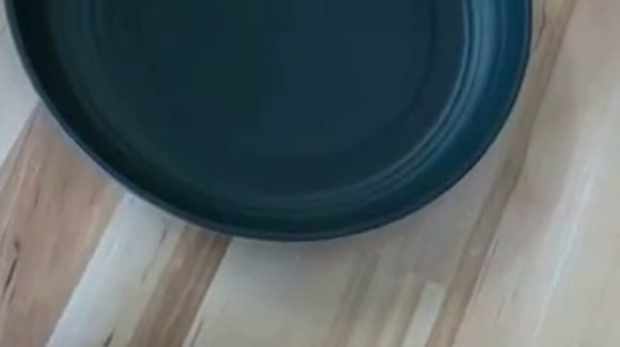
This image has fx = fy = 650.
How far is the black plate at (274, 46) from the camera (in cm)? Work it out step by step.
Real size ≈ 18.3 cm
Edge pixels: (30, 71), (523, 71)
Size in the image = 523 - 30 = 493 px
Distance = focal length · real size / size in the image = 650 · 18.3 / 493 = 24.1 cm
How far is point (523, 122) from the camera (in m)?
0.285
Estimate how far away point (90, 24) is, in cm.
24.2
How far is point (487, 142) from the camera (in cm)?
25.0
